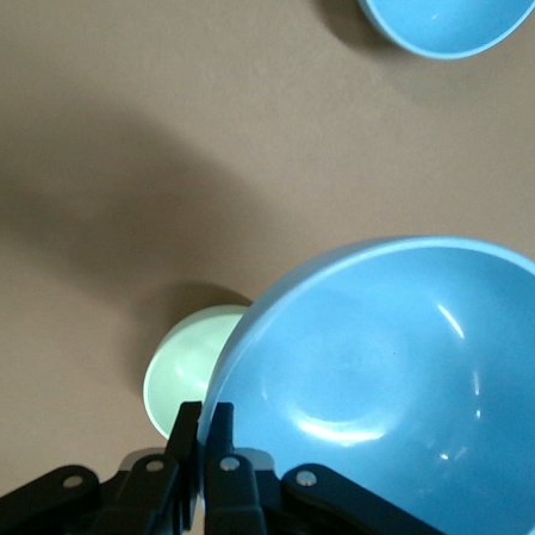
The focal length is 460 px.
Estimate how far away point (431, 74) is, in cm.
35.4
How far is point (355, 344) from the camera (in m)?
0.184
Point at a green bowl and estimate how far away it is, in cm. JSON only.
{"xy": [186, 368], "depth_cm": 38.2}
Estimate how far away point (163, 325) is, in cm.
39.9
